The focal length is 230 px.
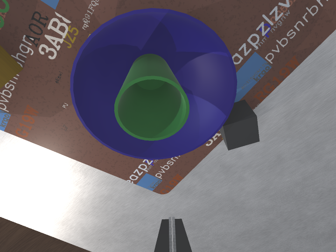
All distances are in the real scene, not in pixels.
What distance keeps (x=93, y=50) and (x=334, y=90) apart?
0.316 metres

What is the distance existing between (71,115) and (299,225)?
1.688 ft

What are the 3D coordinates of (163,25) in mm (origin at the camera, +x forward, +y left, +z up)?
(234, 4, 101)

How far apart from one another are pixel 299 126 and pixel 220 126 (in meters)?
0.152

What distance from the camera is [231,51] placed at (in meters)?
0.275

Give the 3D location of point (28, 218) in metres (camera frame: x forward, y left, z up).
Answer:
(0.418, 0.251, -0.165)

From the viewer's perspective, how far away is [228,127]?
28.6 cm

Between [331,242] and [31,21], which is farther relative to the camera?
[331,242]

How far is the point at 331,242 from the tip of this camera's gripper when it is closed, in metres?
0.641

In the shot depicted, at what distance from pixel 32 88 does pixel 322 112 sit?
1.291 feet

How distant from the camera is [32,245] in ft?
5.111

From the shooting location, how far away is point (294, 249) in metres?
0.568

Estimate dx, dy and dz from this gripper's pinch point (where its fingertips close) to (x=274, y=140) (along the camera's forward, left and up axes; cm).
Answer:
(24.4, -16.3, 2.9)

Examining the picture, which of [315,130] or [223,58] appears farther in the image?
[315,130]

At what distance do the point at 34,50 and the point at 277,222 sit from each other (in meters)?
0.532

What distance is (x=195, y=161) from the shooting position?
1.220 feet

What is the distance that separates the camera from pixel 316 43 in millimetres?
279

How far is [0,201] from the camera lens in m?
0.387

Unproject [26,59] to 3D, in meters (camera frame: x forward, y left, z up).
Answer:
(0.261, 0.158, 0.075)

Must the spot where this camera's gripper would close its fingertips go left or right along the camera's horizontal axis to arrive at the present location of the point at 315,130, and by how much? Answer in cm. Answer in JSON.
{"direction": "right", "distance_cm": 22.4}

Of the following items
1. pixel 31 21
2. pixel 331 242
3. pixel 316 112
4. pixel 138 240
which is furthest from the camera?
pixel 331 242

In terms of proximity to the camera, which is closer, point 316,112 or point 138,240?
point 316,112

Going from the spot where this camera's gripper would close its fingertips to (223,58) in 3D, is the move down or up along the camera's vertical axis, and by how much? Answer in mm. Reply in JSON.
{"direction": "up", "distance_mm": 121}

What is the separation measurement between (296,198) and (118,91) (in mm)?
395

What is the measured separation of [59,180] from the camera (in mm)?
371

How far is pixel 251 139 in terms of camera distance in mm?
300

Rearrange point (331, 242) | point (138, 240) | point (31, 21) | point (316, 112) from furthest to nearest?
point (331, 242), point (138, 240), point (316, 112), point (31, 21)
